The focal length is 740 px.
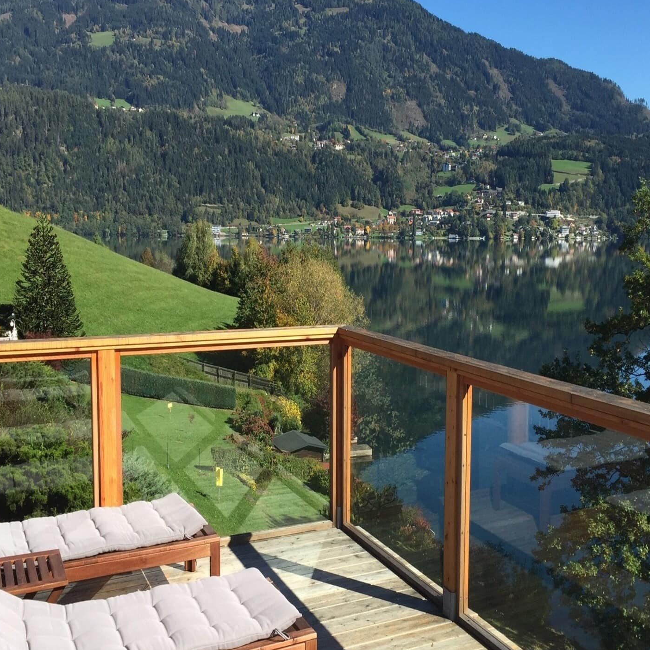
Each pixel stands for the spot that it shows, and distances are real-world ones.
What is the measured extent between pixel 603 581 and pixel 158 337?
255 cm

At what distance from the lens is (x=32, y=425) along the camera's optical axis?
3706 millimetres

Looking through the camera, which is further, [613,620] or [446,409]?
[446,409]

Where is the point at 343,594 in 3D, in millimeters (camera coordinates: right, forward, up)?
(91, 3524, -1301)

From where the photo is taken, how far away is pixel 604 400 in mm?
2368

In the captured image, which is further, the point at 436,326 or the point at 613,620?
the point at 436,326

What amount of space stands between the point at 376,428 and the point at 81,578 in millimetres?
1723

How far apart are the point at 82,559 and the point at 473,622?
1.69m

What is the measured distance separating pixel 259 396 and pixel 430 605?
1.58 meters

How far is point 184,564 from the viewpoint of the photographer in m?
3.90

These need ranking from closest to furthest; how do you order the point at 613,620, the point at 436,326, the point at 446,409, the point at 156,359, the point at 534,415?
the point at 613,620
the point at 534,415
the point at 446,409
the point at 156,359
the point at 436,326

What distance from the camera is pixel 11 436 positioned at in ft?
12.0

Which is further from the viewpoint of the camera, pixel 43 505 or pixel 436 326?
pixel 436 326

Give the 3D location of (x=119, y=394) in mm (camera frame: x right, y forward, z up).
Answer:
(-1083, 3922, -367)

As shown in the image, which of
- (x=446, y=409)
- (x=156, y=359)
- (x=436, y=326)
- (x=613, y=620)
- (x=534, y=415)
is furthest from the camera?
(x=436, y=326)

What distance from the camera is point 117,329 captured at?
172 feet

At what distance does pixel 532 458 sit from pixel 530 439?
73mm

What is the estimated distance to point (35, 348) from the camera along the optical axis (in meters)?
3.66

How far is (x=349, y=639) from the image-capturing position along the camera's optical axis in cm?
308

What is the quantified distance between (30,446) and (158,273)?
60062 mm

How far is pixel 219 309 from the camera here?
58.4 metres

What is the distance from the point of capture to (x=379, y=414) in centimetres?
411

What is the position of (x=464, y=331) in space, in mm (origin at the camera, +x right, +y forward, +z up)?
(12782, 67122, -597)
